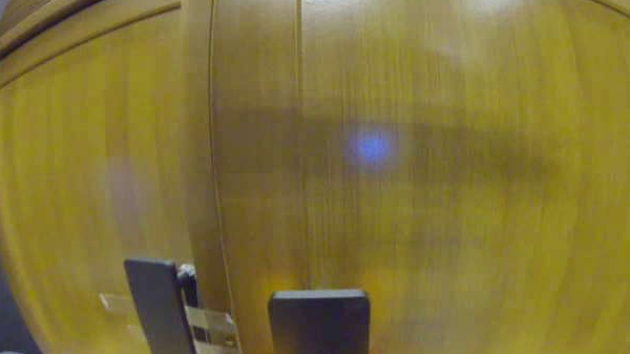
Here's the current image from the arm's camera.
> Pixel (x=108, y=219) is how far from the camera?
About 7.1 inches
> Pixel (x=386, y=138) is how far from the camera?
About 5.7 inches
> Pixel (x=482, y=168) is how far from the camera?
About 5.5 inches
> Pixel (x=202, y=45) is how far from the camera?
About 6.2 inches
> Pixel (x=112, y=125) is how far from the camera?
About 6.7 inches
> Pixel (x=377, y=137) is how far from the camera?
About 5.7 inches
> distance from camera to pixel (x=224, y=342)?
About 6.6 inches
